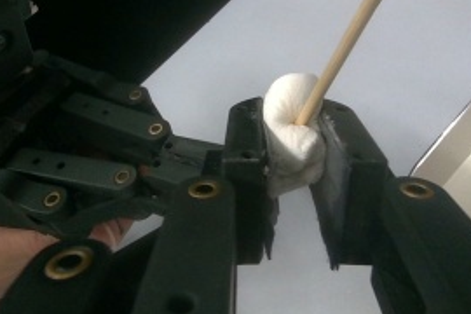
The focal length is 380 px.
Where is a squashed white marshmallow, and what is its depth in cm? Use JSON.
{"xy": [293, 140], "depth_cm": 9.0}
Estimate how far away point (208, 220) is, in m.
0.06
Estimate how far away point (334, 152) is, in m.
0.08
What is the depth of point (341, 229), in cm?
7.9
